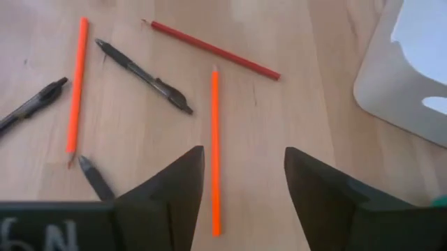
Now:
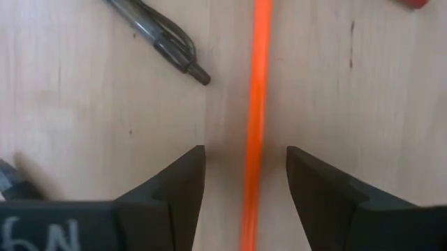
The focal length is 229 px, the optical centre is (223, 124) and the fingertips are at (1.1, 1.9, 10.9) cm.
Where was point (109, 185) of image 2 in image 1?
[140, 172]
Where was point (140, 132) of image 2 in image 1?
[158, 143]
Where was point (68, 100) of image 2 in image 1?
[121, 127]
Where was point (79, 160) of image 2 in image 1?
[125, 158]
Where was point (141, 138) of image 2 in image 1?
[158, 145]
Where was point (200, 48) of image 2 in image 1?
[188, 99]
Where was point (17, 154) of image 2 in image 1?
[91, 154]
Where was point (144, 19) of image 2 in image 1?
[163, 88]
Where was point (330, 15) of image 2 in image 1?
[244, 83]
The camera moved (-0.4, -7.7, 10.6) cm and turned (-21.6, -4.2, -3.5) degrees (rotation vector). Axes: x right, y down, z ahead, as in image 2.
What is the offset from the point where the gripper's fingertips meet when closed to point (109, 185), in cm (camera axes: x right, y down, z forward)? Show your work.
Match in image 1: (140, 172)
Lens distortion: small
With the camera's turn undone = (140, 172) rotated by (21.6, 4.2, 3.5) degrees = (159, 80)
Shift in y = 80 - 185 = -105 px
Pixels from centre = 80 - 124 = -44 px
Depth = (focal length * move down - pixels from centre * move ahead) / shift = (229 * (-7.7) - (-44) * 10.6) / (-105) = (-1763.3 - (-466.4)) / (-105) = -1296.9 / (-105) = 12.4 cm
Right of the camera = (x - centre x) * depth / focal length = (109 - 223) * 12.4 / 229 = -6.2 cm
Down from the camera = (y - centre y) * depth / focal length = (185 - 124) * 12.4 / 229 = 3.3 cm
Offset = (right, down, depth) - fingertips = (-6.2, 3.3, 12.4) - (1.1, 1.9, 10.9) = (-7.3, 1.4, 1.5) cm
Between the fingers? no
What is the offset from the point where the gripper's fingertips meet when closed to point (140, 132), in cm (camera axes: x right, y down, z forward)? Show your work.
Match in image 1: (158, 143)
Lens distortion: small
With the camera's turn undone = (158, 143) rotated by (21.6, 4.2, 3.5) degrees = (175, 51)
Shift in y = 51 - 132 = -81 px
Pixels from centre = 51 - 124 = -73 px
Depth = (focal length * move down - pixels from centre * move ahead) / shift = (229 * (-7.7) - (-73) * 10.6) / (-81) = (-1763.3 - (-773.8)) / (-81) = -989.5 / (-81) = 12.2 cm
Right of the camera = (x - centre x) * depth / focal length = (140 - 223) * 12.2 / 229 = -4.4 cm
Down from the camera = (y - centre y) * depth / focal length = (132 - 124) * 12.2 / 229 = 0.4 cm
Offset = (right, down, depth) - fingertips = (-4.4, 0.4, 12.2) - (1.1, 1.9, 10.9) = (-5.5, -1.5, 1.3) cm
Between the fingers? no
